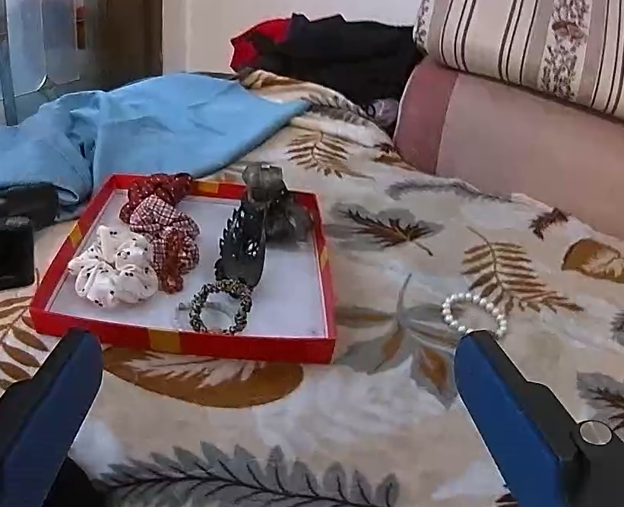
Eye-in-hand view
1. How far does the camera sit from the white dotted scrunchie located at (114, 271)?
0.396 m.
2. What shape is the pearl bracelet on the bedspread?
The pearl bracelet is round, like a ring.
3. How far back from the red shallow box located at (181, 343) is the blue cloth located at (105, 134) along the optical axis?
by 0.263 m
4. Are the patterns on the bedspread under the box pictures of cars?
No, the bedspread is patterned with leaves, not cars.
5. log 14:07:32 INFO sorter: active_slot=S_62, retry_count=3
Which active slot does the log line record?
The log line records the active slot as S_62.
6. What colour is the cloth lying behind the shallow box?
The cloth behind the box is light blue.
7. How much distance lies between the spot at (422, 302) and the spot at (210, 300), point to point?
Close to 0.212 m.
